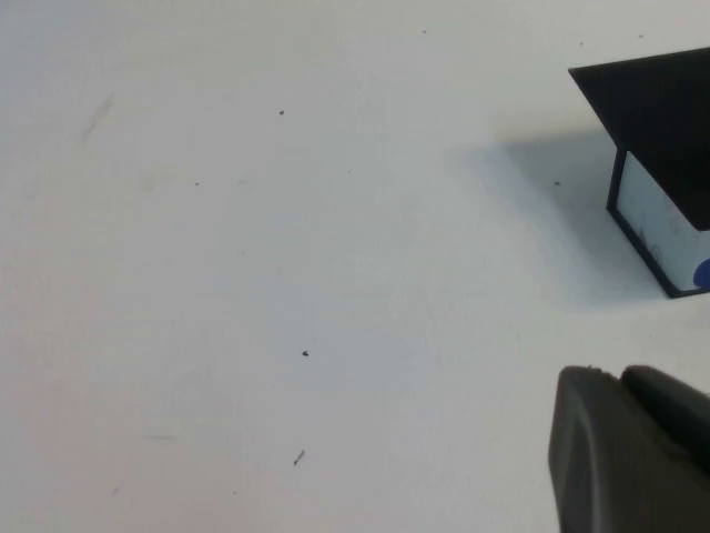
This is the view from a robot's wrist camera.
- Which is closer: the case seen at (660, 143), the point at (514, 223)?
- The case seen at (660, 143).
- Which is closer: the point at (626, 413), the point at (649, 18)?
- The point at (626, 413).
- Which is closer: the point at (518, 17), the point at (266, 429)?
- The point at (266, 429).
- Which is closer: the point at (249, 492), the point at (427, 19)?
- The point at (249, 492).
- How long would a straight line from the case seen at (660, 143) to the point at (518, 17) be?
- 28.2 cm.
